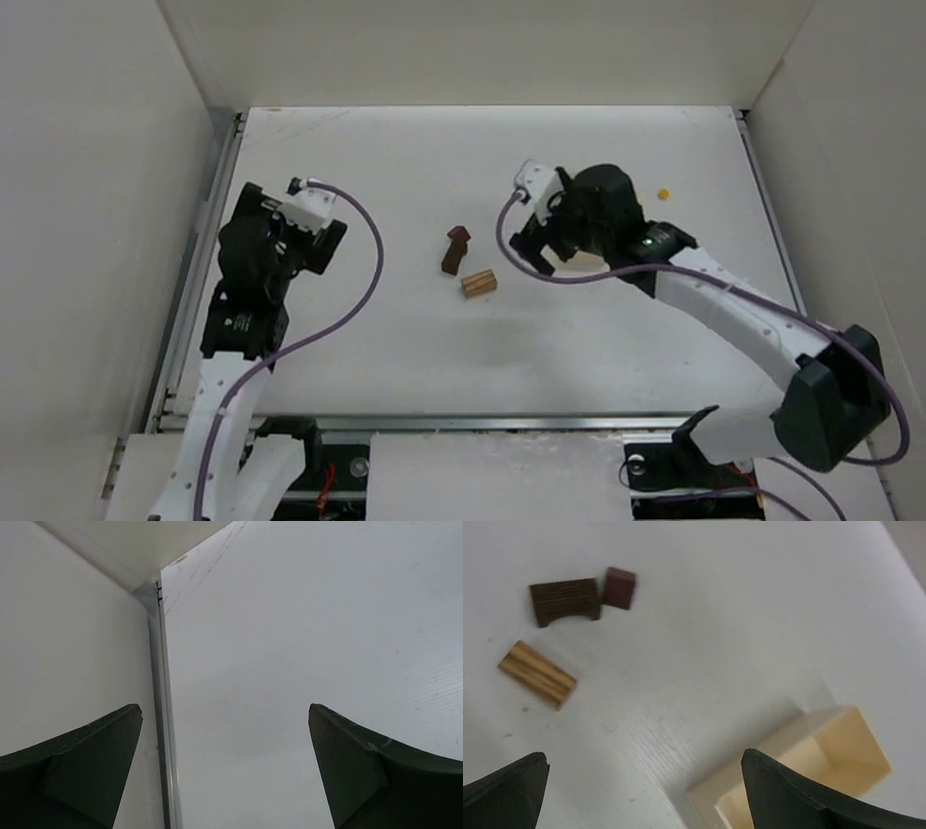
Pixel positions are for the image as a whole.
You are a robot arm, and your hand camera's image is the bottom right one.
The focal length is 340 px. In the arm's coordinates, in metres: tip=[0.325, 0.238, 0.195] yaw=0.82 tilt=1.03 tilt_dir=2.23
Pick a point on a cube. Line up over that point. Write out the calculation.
Cube: pixel (620, 587)
Spot straight below the gripper: (602, 760)
Error right in the picture ≈ 0.012 m
Error up in the picture ≈ 0.162 m
Picture right, in the arm's axes = (cos(yaw), sin(yaw)) = (cos(0.82), sin(0.82)) = (0.682, 0.731)
Picture up, in the arm's axes = (-sin(yaw), cos(yaw)) = (-0.731, 0.682)
Move = error right × picture right + error up × picture up = 0.012 × (0.682, 0.731) + 0.162 × (-0.731, 0.682) = (-0.110, 0.119) m
Goal = tip + move = (0.325, 0.238) + (-0.110, 0.119) = (0.215, 0.357) m
Length of the move = √((-0.110)² + 0.119²) = 0.162 m
Lined up before moving (within 0.02 m)? 0.162 ≥ 0.02, so no
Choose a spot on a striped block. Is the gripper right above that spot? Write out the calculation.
Striped block: pixel (538, 674)
Spot straight below the gripper: (602, 760)
Error right in the picture ≈ -0.058 m
Error up in the picture ≈ 0.073 m
Picture right, in the arm's axes = (cos(yaw), sin(yaw)) = (cos(0.82), sin(0.82)) = (0.682, 0.731)
Picture up, in the arm's axes = (-sin(yaw), cos(yaw)) = (-0.731, 0.682)
Move = error right × picture right + error up × picture up = -0.058 × (0.682, 0.731) + 0.073 × (-0.731, 0.682) = (-0.093, 0.007) m
Goal = tip + move = (0.325, 0.238) + (-0.093, 0.007) = (0.232, 0.245) m
Length of the move = √((-0.093)² + 0.007²) = 0.093 m
Lined up (within 0.02 m)? 0.093 ≥ 0.02, so no
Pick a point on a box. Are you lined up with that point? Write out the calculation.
Box: pixel (851, 755)
Spot straight below the gripper: (602, 760)
Error right in the picture ≈ 0.243 m
Error up in the picture ≈ 0.001 m
Picture right, in the arm's axes = (cos(yaw), sin(yaw)) = (cos(0.82), sin(0.82)) = (0.682, 0.731)
Picture up, in the arm's axes = (-sin(yaw), cos(yaw)) = (-0.731, 0.682)
Move = error right × picture right + error up × picture up = 0.243 × (0.682, 0.731) + 0.001 × (-0.731, 0.682) = (0.165, 0.178) m
Goal = tip + move = (0.325, 0.238) + (0.165, 0.178) = (0.490, 0.416) m
Length of the move = √(0.165² + 0.178²) = 0.243 m
Lined up (within 0.02 m)? 0.243 ≥ 0.02, so no
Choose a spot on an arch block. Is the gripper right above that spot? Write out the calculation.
Arch block: pixel (564, 601)
Spot straight below the gripper: (602, 760)
Error right in the picture ≈ -0.038 m
Error up in the picture ≈ 0.137 m
Picture right, in the arm's axes = (cos(yaw), sin(yaw)) = (cos(0.82), sin(0.82)) = (0.682, 0.731)
Picture up, in the arm's axes = (-sin(yaw), cos(yaw)) = (-0.731, 0.682)
Move = error right × picture right + error up × picture up = -0.038 × (0.682, 0.731) + 0.137 × (-0.731, 0.682) = (-0.126, 0.066) m
Goal = tip + move = (0.325, 0.238) + (-0.126, 0.066) = (0.199, 0.304) m
Length of the move = √((-0.126)² + 0.066²) = 0.142 m
Lined up (within 0.02 m)? 0.142 ≥ 0.02, so no
